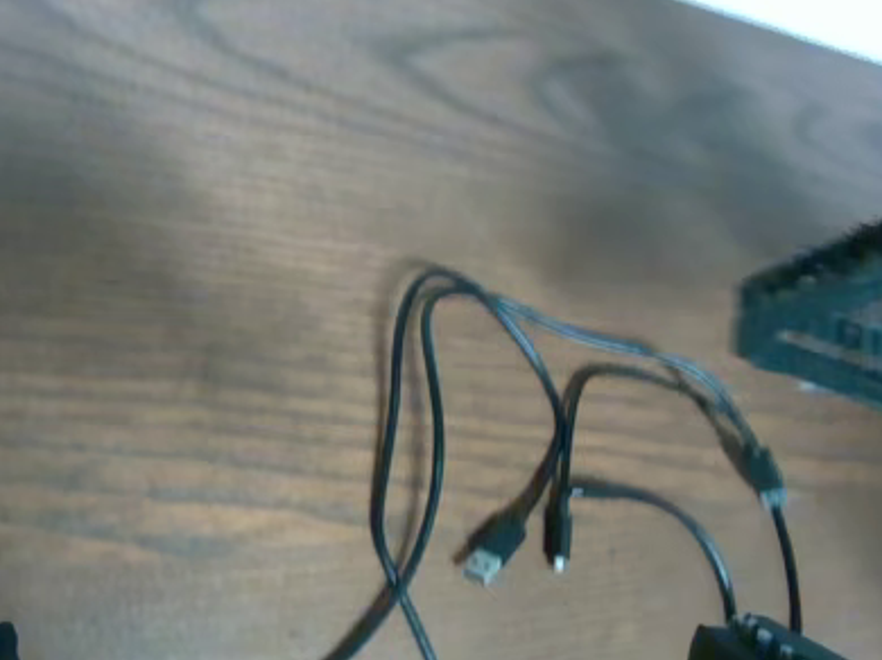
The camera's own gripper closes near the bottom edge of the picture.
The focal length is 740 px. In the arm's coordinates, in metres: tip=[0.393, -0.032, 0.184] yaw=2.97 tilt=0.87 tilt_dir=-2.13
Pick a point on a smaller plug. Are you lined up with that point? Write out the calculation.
Smaller plug: pixel (496, 541)
Spot straight below the gripper: (131, 648)
Gap right in the image ≈ 0.150 m
Gap up in the image ≈ 0.046 m
Image right, in the arm's axes = (cos(yaw), sin(yaw)) = (cos(2.97), sin(2.97)) = (-0.985, 0.171)
Image up, in the arm's axes = (-sin(yaw), cos(yaw)) = (-0.171, -0.985)
Move = gap right × image right + gap up × image up = 0.150 × (-0.985, 0.171) + 0.046 × (-0.171, -0.985) = (-0.156, -0.020) m
Goal = tip + move = (0.393, -0.032) + (-0.156, -0.020) = (0.237, -0.052) m
Length of the move = √((-0.156)² + (-0.020)²) = 0.157 m
Lined up (within 0.02 m)? 0.157 ≥ 0.02, so no
